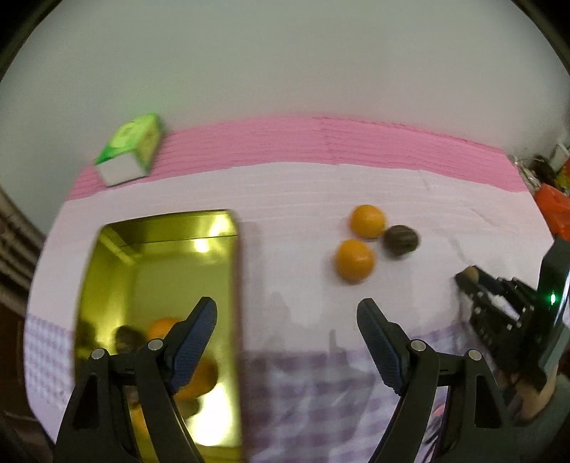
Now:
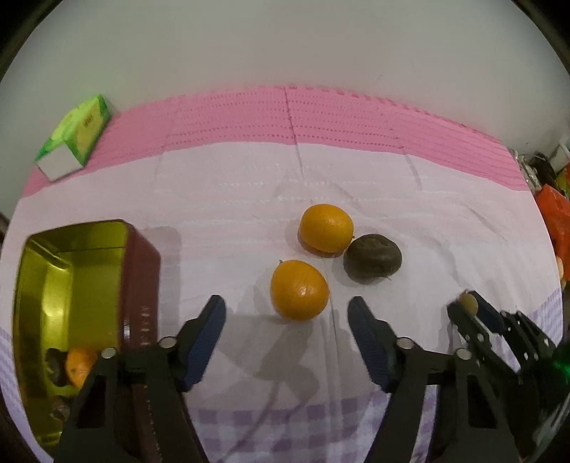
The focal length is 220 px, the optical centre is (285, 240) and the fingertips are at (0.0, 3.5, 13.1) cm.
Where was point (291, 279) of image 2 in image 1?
[352, 248]
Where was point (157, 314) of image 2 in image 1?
[245, 285]
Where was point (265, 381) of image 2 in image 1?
[334, 329]
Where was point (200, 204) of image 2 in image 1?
[271, 205]
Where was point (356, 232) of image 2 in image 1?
[388, 224]
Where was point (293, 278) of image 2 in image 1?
[353, 248]
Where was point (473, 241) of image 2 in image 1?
[475, 232]
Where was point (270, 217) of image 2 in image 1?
[325, 214]
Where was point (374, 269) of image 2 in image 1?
[403, 249]
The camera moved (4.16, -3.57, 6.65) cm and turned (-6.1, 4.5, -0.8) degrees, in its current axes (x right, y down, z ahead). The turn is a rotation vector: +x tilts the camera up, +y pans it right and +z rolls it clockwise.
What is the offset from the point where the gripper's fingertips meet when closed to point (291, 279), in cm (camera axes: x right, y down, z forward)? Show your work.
Same point in image 1: (352, 248)
Lens distortion: small
Without the rotation = (352, 248) rotated by (6.1, -4.5, 0.8) degrees = (334, 225)
Parallax in y = 225 - 279 = -54 px
Pixels from centre = 225 - 240 = -15 px
Depth = (focal length * move down - pixels from centre * move ahead) / parallax = (220 * (-3.57) - (-15) * 6.65) / (-54) = (-785.4 - (-99.75)) / (-54) = -685.65 / (-54) = 12.7 cm
Right of the camera = (x - centre x) * depth / focal length = (291 - 285) * 12.7 / 220 = 0.3 cm
Down from the camera = (y - centre y) * depth / focal length = (279 - 240) * 12.7 / 220 = 2.3 cm
Offset = (right, down, depth) - fingertips = (0.3, 2.3, 12.7) - (0.0, 3.5, 13.1) = (0.3, -1.2, -0.4) cm
Would the fingertips close on that exact spot? maybe
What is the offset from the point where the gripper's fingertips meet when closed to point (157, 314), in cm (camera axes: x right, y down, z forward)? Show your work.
Same point in image 1: (245, 285)
Lens distortion: too large to triangulate
Depth: about 13.9 cm
Right of the camera: about -9.7 cm
Down from the camera: about 5.6 cm
Offset = (right, down, depth) - fingertips = (-9.7, 5.6, 13.9) - (0.0, 3.5, 13.1) = (-9.7, 2.1, 0.8) cm
Would the fingertips close on that exact spot? no
